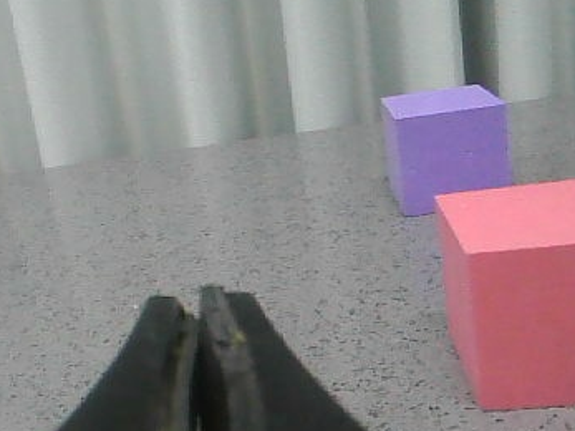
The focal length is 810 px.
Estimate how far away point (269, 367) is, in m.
0.094
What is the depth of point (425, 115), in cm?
46.1
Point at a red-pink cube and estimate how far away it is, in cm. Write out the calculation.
Pixel: (552, 287)
Opposite edges: (543, 183), (561, 405)
Span in the image = √((561 − 543)² + (405 − 183)²) = 223 px
Real span ≈ 8.2 cm
Distance from the camera = focal length × real span ÷ span in the image = 810 × 8.2 ÷ 223 = 29.8 cm
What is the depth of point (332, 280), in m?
0.411
